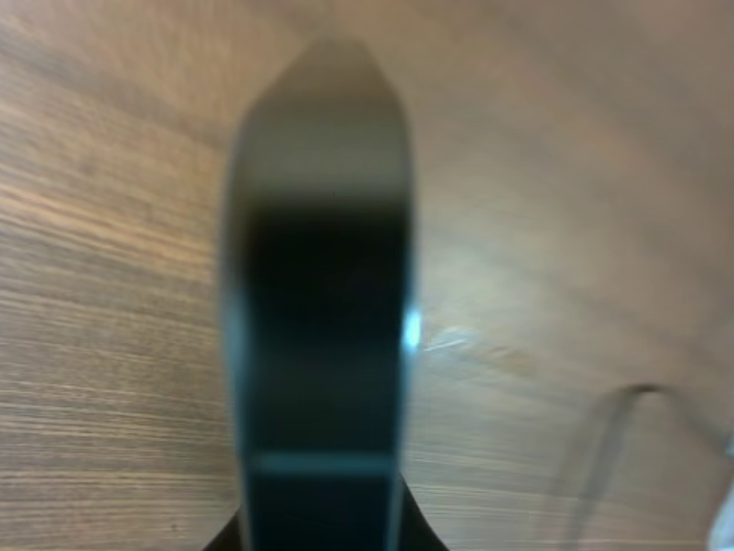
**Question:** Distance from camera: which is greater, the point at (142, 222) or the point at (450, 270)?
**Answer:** point at (450, 270)

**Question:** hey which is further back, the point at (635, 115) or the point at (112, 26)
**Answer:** point at (635, 115)

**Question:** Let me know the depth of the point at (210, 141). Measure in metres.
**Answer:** 0.180

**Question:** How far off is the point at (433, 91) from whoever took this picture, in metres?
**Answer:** 0.226

